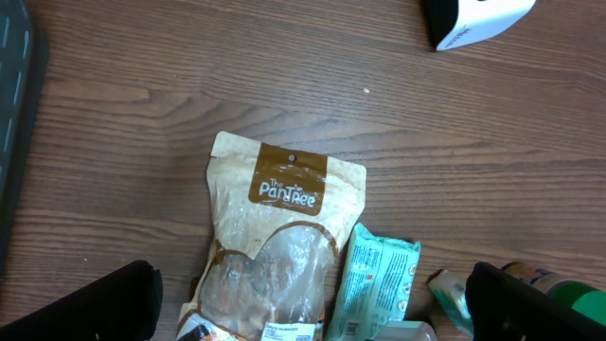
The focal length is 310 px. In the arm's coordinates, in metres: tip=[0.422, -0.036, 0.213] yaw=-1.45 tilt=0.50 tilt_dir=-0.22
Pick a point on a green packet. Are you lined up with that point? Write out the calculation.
Green packet: pixel (373, 295)
Spot straight below the gripper: (264, 210)
Error right in the image ≈ 0.110 m
Error up in the image ≈ -0.087 m
Image right, in the arm's axes = (cos(yaw), sin(yaw)) = (cos(-1.45), sin(-1.45)) = (0.121, -0.993)
Image up, in the arm's axes = (-sin(yaw), cos(yaw)) = (0.993, 0.121)
Move = error right × image right + error up × image up = 0.110 × (0.121, -0.993) + (-0.087) × (0.993, 0.121) = (-0.073, -0.120) m
Goal = tip + move = (0.422, -0.036) + (-0.073, -0.120) = (0.349, -0.156) m
Distance to move = √((-0.073)² + (-0.120)²) = 0.140 m
Lined up (within 0.02 m)? 0.140 ≥ 0.02, so no
